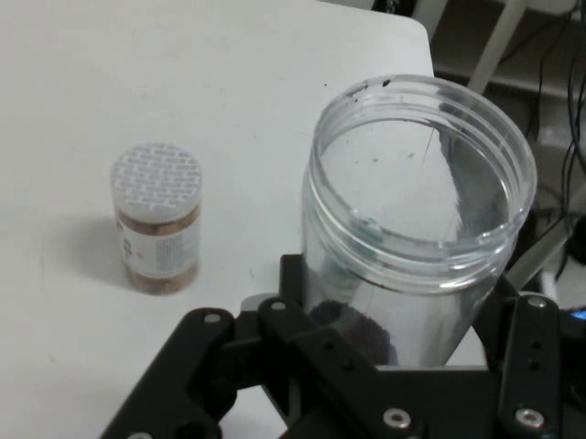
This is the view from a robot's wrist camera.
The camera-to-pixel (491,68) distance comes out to 46.7 inches.
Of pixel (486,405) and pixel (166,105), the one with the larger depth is pixel (166,105).
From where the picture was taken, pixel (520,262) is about 40.5 inches away.
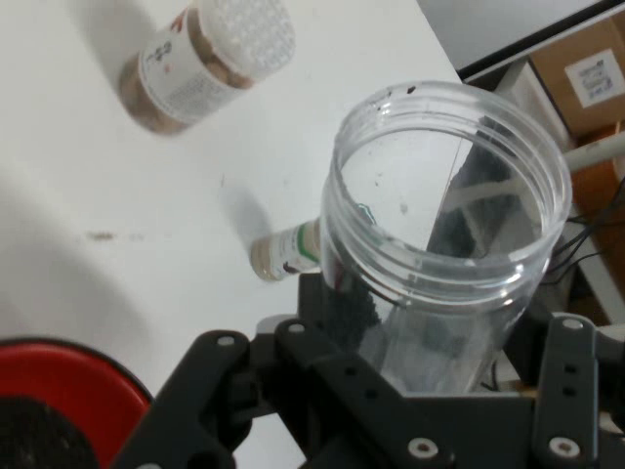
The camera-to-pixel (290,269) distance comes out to 18.1 inches.
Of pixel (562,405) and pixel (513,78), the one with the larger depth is pixel (513,78).
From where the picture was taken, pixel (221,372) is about 4.9 inches away.
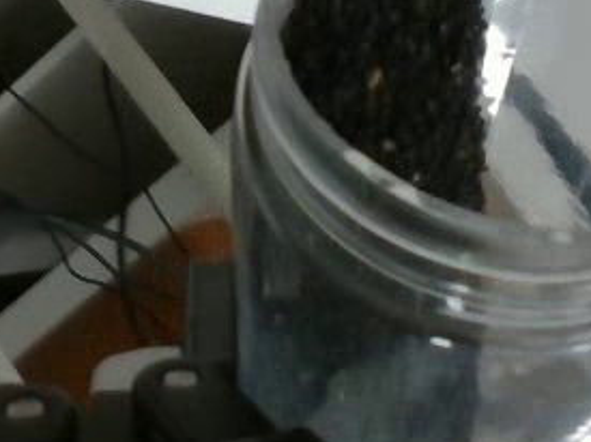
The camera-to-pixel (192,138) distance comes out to 49.9 inches.
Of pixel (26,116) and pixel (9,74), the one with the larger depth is pixel (9,74).
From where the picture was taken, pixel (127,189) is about 54.3 inches away.
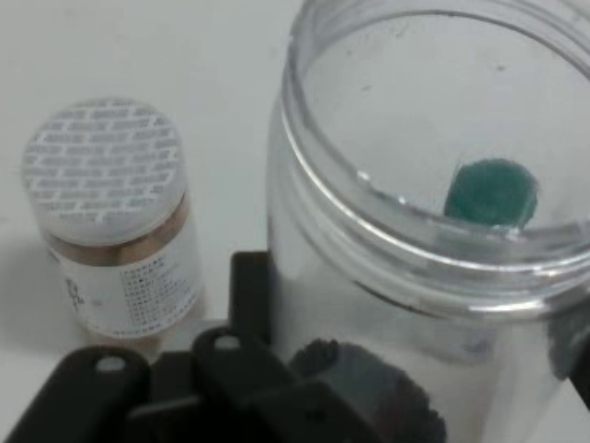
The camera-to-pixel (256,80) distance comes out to 22.2 inches.
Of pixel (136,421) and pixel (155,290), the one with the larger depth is pixel (155,290).
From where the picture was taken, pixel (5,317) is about 18.7 inches away.
